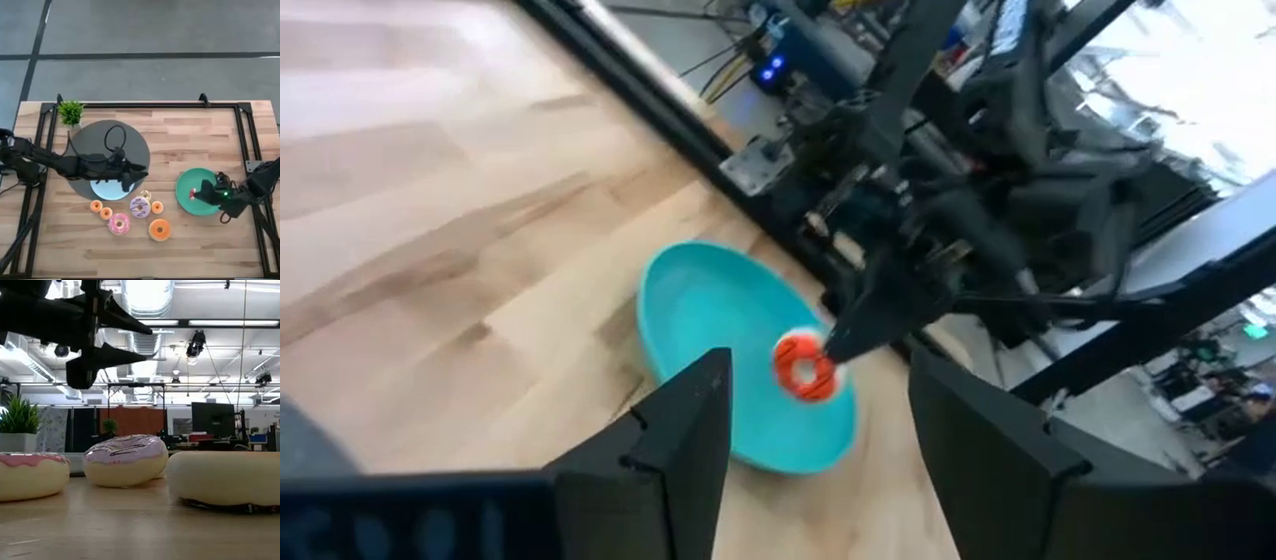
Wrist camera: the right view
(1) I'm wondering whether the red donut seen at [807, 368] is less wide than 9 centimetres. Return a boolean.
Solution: True
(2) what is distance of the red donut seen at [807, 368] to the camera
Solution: I'd estimate 32.6 centimetres.
